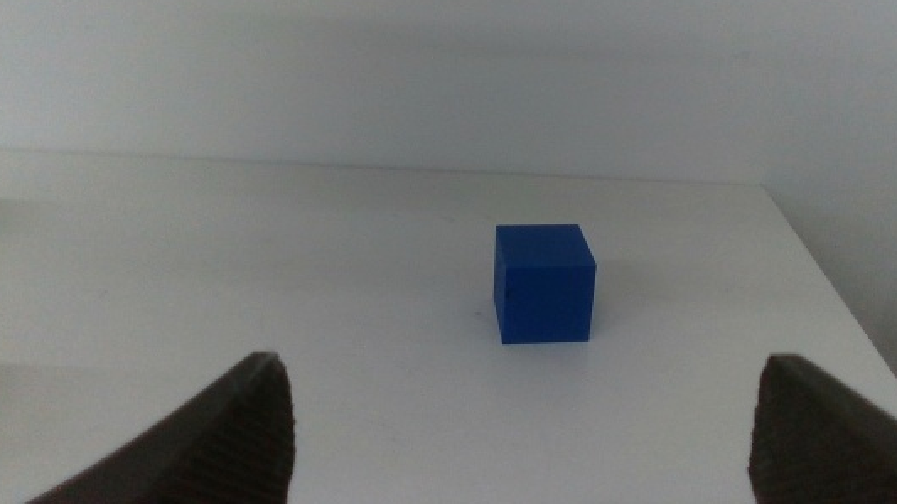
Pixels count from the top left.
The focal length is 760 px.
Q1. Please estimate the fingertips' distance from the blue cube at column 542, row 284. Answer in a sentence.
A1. Measured from the fingertips, the blue cube at column 542, row 284 is 29.8 cm away.

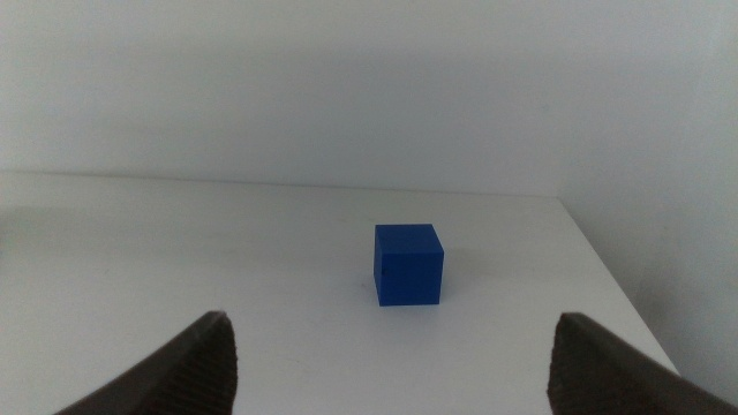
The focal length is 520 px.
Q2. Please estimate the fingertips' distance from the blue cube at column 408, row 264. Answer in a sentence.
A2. Measured from the fingertips, the blue cube at column 408, row 264 is 29.6 cm away.

